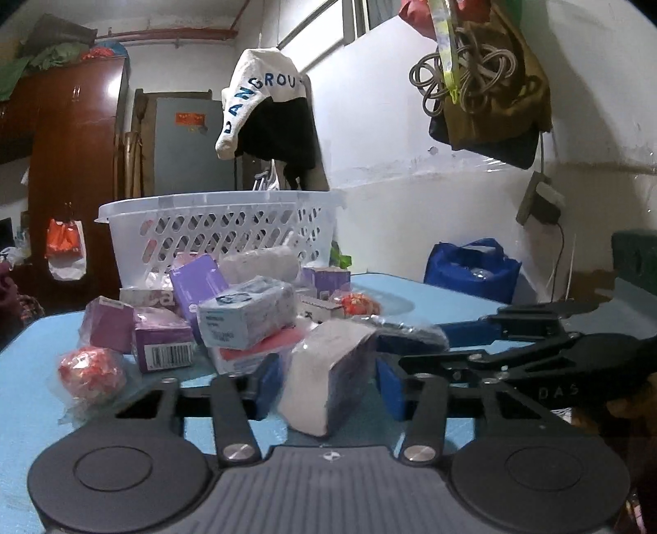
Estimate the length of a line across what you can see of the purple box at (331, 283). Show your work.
True size ~ 4.2 cm
Edges: (308, 283), (349, 283)
Apparent size = 349 - 308 = 41 px
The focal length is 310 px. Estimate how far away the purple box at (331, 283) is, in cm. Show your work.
Distance = focal length * true size / apparent size = 310 * 4.2 / 41 = 31.8 cm
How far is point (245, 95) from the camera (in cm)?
106.8
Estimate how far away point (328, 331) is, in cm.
15.4
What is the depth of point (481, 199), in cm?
72.4
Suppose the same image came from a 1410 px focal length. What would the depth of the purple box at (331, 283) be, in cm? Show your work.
Distance = focal length * true size / apparent size = 1410 * 4.2 / 41 = 144.4 cm
